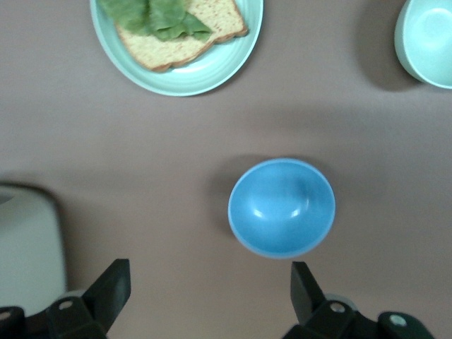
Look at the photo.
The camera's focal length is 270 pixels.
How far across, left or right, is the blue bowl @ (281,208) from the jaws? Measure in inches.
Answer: 3.4 in to the right to line up with the blue bowl @ (281,208).
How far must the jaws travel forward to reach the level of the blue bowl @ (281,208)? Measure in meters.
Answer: Roughly 0.233 m.
